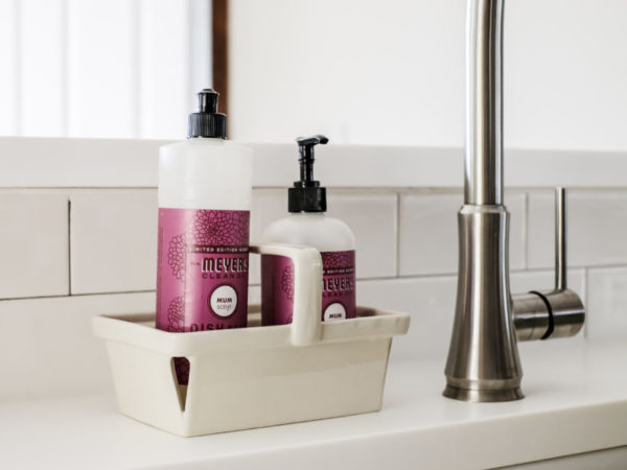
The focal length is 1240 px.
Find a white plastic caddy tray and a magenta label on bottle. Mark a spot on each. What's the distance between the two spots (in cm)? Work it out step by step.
White plastic caddy tray: pixel (253, 363), depth ≈ 84.7 cm
Magenta label on bottle: pixel (202, 269), depth ≈ 84.9 cm
Gap across the image ≈ 7.3 cm
Depth gap = 84.9 − 84.7 = 0.2 cm
Distance = √(gap across the image² + depth gap²) = √(7.3² + 0.2²) = 7.3 cm
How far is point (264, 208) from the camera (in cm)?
108.1
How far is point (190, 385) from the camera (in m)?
0.83
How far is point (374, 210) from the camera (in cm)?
114.2
